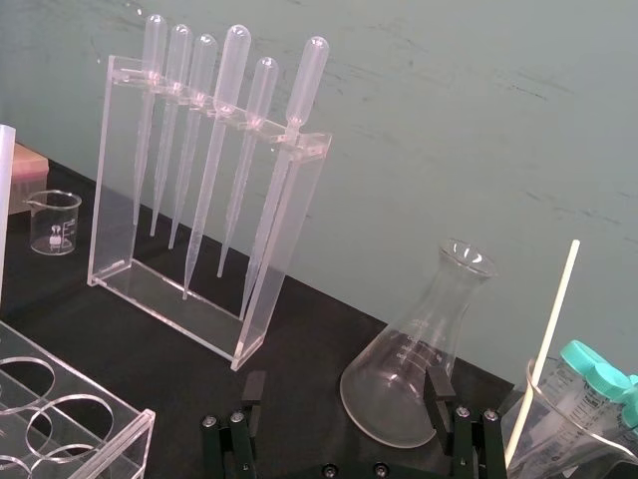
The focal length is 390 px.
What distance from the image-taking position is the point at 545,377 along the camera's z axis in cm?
25.3

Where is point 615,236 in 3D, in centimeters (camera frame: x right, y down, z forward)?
(41.1, -1.4, 54.6)

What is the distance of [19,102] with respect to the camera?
85.3 cm

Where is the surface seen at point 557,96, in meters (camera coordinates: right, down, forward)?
(0.315, -0.201, 0.522)

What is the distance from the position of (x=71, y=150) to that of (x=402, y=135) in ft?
2.331

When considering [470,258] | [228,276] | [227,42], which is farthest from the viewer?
[228,276]

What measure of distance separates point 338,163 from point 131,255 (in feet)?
1.278

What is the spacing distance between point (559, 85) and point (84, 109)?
0.857 metres

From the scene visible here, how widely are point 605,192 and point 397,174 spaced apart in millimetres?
289

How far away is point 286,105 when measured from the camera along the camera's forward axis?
2.167 ft

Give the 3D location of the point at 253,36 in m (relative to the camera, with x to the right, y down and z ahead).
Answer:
(-0.114, -0.344, 0.641)

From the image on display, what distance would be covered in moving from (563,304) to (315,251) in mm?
410

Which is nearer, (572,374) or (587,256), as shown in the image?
(572,374)

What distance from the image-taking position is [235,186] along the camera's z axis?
267 mm

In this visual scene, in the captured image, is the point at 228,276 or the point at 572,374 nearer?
the point at 572,374

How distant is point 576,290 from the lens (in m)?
0.585

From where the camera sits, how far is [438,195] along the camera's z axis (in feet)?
2.018

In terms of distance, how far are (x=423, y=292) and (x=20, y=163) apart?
39.0 centimetres

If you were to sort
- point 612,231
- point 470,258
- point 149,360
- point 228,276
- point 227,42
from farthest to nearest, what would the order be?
point 612,231 → point 228,276 → point 149,360 → point 470,258 → point 227,42

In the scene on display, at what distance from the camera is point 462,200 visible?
23.81 inches

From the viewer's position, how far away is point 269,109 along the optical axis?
0.670 m

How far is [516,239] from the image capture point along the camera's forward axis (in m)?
0.592

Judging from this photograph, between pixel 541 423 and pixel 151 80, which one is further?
pixel 151 80
